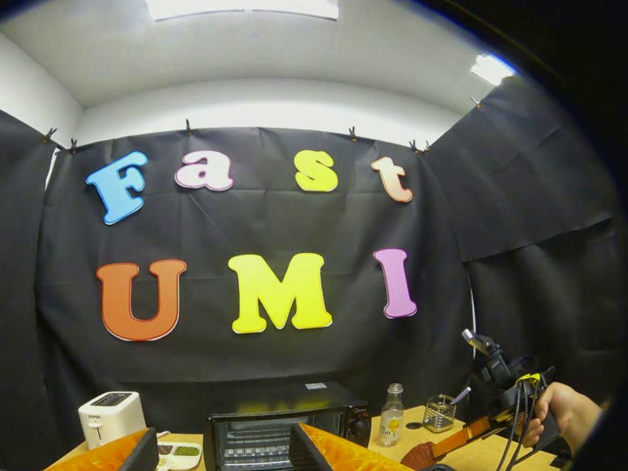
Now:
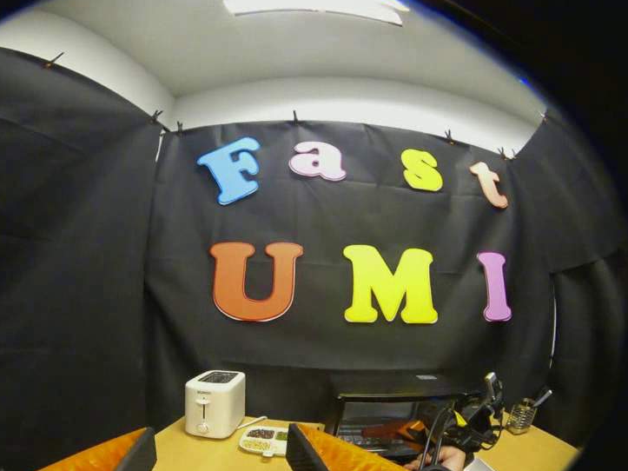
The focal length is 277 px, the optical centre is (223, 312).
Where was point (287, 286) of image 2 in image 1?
[173, 303]
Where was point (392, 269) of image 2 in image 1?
[279, 276]
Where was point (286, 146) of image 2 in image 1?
[174, 158]
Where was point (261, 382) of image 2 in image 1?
[157, 399]
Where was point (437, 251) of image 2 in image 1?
[329, 253]
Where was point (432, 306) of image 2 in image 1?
[326, 309]
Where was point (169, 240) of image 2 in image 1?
[57, 265]
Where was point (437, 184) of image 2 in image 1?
[331, 184]
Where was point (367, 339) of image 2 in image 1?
[260, 348]
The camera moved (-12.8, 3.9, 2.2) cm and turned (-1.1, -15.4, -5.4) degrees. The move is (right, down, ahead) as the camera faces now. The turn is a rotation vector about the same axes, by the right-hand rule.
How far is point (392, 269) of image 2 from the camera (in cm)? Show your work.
Same point in image 1: (279, 276)
Lens distortion: too large to triangulate
Estimated depth ≈ 79.7 cm
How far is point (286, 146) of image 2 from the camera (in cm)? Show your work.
Same point in image 1: (174, 158)
Lens distortion: too large to triangulate
Estimated depth ≈ 92.9 cm
